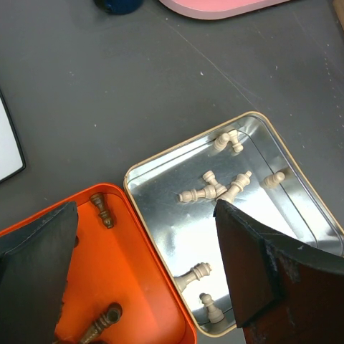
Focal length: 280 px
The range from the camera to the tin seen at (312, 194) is 30.0 cm.
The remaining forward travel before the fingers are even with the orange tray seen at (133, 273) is 3.3 cm.
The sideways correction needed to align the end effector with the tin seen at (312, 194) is 18.0 cm to the right.
